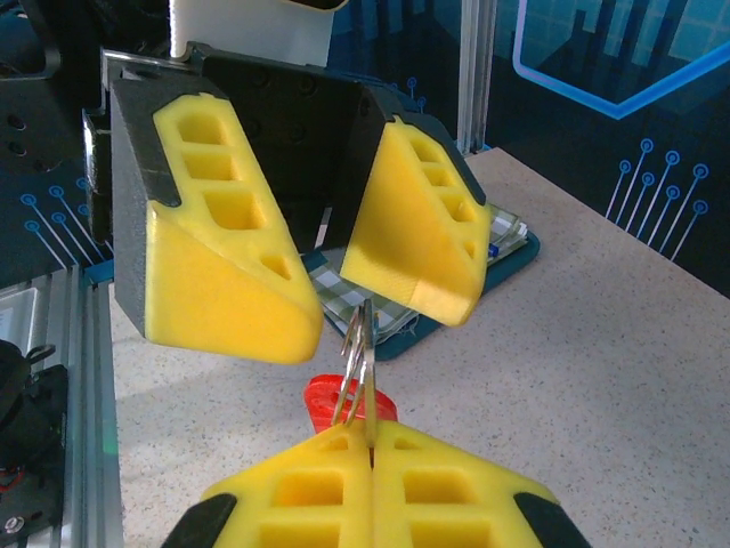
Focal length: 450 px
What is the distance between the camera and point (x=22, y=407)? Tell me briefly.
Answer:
439mm.
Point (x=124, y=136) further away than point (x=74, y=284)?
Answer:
No
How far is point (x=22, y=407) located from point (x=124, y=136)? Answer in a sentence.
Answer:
My estimate is 482mm.
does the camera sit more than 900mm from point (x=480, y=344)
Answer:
No
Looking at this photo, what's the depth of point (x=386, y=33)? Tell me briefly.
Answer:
Approximately 697mm.
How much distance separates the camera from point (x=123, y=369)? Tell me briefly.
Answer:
About 545mm.
